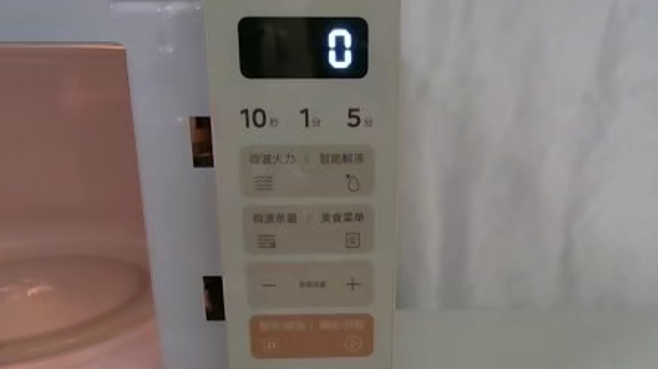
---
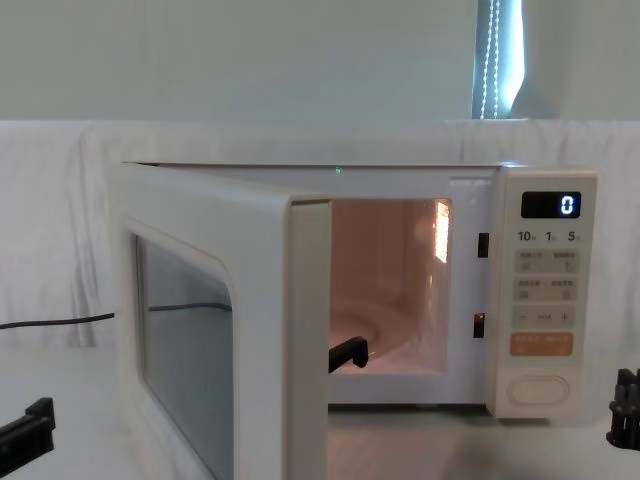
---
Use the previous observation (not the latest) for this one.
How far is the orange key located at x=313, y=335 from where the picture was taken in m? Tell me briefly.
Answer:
Estimated at 0.278 metres.
